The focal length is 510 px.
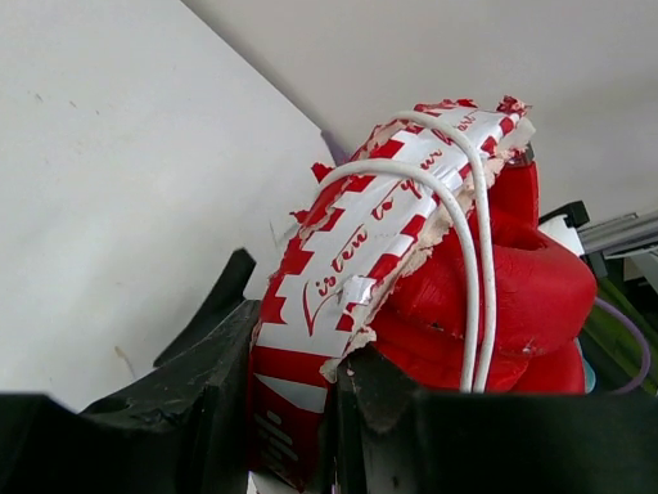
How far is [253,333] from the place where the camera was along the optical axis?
0.385 feet

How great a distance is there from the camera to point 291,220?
75.3cm

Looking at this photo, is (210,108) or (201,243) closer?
(201,243)

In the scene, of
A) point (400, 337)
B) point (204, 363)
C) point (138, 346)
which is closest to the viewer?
point (204, 363)

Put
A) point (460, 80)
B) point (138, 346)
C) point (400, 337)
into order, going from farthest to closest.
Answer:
point (460, 80) → point (138, 346) → point (400, 337)

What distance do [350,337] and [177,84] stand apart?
0.695 metres

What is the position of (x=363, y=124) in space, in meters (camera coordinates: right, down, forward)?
(0.054, -0.198, 0.821)

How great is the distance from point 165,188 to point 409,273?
1.904 feet

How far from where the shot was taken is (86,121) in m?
0.613

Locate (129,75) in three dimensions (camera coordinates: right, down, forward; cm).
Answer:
(-26.8, -22.9, 66.9)

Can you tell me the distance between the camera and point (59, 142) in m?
0.583

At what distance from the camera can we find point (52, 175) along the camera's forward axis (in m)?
0.565

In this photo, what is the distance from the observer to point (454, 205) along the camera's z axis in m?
0.117

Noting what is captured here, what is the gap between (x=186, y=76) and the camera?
0.727 m

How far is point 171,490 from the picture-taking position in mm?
58

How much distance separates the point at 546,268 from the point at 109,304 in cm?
51.9

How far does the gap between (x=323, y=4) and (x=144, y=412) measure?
0.725 metres

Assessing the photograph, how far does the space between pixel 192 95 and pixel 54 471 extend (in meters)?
0.741

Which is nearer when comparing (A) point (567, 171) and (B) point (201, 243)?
(B) point (201, 243)

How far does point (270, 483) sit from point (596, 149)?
71.1 cm

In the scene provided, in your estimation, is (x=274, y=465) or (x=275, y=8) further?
(x=275, y=8)

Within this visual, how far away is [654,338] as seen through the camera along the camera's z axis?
3.288 metres

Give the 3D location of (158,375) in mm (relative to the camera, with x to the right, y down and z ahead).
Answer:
(-31, 24, 92)
